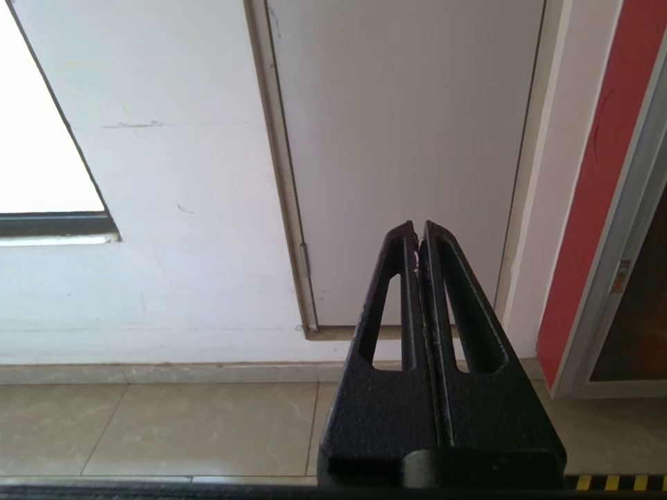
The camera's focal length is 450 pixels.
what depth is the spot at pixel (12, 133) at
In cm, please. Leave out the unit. 108.8
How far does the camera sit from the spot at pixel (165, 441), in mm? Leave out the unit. 1283
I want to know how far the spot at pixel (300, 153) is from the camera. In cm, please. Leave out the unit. 98.6
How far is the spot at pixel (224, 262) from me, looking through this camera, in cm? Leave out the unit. 115.3
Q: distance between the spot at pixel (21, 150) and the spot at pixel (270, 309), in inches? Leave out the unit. 26.6
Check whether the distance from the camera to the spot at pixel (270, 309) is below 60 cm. no
